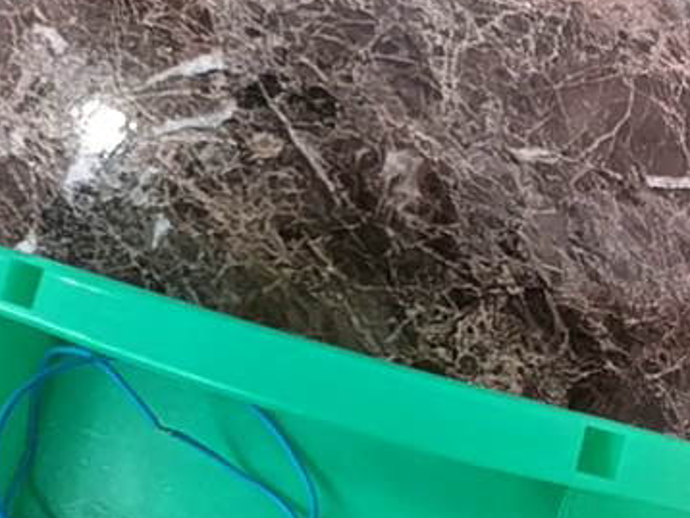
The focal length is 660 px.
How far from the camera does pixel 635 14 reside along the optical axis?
18.0cm

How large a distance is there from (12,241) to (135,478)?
0.077m

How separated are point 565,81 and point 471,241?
5.5 centimetres

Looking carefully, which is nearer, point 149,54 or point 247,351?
point 247,351

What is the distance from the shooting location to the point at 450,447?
0.087m

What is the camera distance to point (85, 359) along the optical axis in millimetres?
166

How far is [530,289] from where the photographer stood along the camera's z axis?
0.169 meters

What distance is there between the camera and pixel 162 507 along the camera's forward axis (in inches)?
6.32

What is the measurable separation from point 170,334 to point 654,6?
0.175 metres

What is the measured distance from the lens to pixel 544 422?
87 millimetres

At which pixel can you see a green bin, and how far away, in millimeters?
(342,384), 89 millimeters

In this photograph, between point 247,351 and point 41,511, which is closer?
point 247,351

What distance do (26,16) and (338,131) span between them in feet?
0.358

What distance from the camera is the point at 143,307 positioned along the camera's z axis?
9.2 centimetres

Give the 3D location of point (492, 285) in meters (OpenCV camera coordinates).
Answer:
(0.038, 0.007, 0.169)

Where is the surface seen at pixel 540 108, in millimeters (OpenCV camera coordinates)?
(55, -42, 176)

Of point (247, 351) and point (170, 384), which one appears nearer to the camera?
point (247, 351)

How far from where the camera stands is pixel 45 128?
0.588 feet
